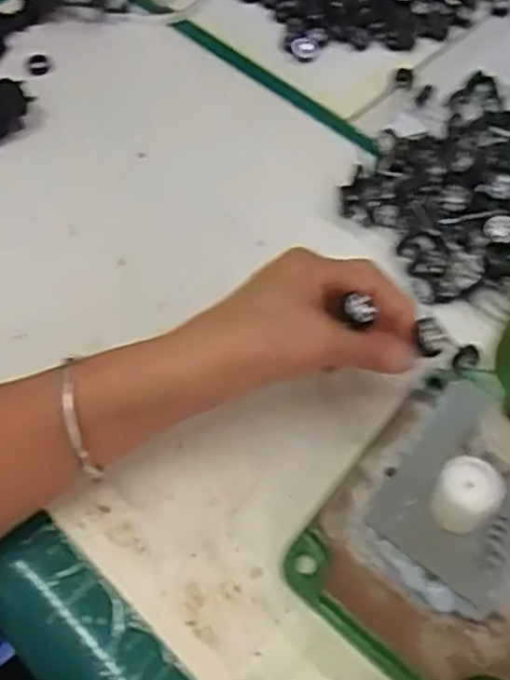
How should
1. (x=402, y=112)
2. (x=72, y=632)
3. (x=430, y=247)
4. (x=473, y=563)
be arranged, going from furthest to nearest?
1. (x=402, y=112)
2. (x=430, y=247)
3. (x=72, y=632)
4. (x=473, y=563)

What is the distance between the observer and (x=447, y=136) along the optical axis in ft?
1.67

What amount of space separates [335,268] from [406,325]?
47mm

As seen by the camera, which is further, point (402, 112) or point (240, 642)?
point (402, 112)

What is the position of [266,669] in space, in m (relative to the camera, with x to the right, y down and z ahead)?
(0.006, 0.152, 0.357)

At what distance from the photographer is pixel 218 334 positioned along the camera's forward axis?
1.140 feet

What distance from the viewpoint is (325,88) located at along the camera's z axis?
1.837ft

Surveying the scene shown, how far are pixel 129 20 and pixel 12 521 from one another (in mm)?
426

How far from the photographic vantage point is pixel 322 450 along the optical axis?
1.348 feet

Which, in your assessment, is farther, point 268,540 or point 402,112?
point 402,112

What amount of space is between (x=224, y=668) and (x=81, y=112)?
39.8 cm

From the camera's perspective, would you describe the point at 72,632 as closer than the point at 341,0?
Yes

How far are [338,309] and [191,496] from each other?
0.13 m

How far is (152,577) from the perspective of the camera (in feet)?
1.23

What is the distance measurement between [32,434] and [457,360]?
0.23m

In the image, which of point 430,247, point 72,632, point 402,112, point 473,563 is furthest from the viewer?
point 402,112

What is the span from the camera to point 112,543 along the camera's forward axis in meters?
0.39

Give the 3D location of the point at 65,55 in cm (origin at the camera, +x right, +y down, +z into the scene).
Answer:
(-15.4, -23.2, 57.5)

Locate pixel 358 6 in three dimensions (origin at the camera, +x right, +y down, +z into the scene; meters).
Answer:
(0.086, -0.278, 0.577)

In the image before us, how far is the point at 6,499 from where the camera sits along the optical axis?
36.3cm

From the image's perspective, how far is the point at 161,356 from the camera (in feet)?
1.15

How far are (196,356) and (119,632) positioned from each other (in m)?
0.14

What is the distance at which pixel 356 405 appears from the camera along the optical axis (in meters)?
0.42
